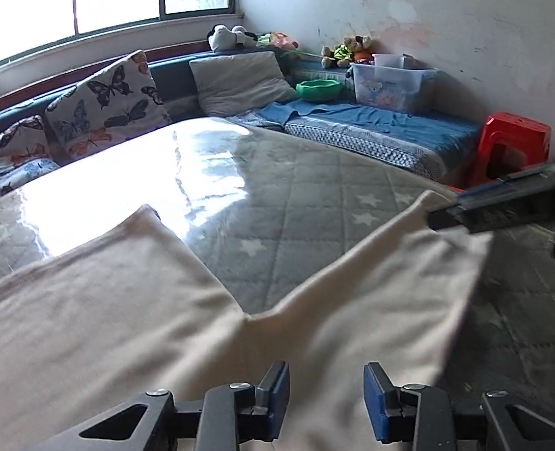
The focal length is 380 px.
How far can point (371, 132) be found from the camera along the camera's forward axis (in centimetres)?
157.8

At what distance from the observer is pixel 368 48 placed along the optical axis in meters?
2.118

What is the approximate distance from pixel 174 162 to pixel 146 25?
258.9 centimetres

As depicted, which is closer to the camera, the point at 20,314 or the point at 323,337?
the point at 323,337

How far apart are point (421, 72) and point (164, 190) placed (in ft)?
5.643

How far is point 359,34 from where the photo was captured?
2.165m

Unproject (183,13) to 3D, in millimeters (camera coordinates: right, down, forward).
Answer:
(-813, -1747, 2697)

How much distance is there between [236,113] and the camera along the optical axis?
2084mm

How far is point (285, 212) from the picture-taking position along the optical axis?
343mm

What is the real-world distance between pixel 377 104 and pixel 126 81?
134.4cm

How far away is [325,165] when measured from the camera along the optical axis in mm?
439

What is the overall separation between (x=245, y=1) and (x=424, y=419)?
3387mm

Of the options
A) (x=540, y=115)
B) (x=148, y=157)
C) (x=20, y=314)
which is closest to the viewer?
(x=20, y=314)

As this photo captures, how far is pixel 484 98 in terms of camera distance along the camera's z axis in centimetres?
169.9

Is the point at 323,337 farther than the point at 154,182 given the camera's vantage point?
No

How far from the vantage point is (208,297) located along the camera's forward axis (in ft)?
0.767

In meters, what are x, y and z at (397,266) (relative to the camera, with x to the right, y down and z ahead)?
(0.084, 0.028, 0.256)

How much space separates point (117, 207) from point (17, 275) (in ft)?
0.446

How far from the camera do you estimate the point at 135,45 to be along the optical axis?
246.3cm

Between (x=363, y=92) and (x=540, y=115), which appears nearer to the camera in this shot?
(x=540, y=115)

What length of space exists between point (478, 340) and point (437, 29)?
2.081 metres

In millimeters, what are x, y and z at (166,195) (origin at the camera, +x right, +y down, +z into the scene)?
(-120, -34, 398)

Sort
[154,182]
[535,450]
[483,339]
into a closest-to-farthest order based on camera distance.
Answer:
[535,450]
[483,339]
[154,182]
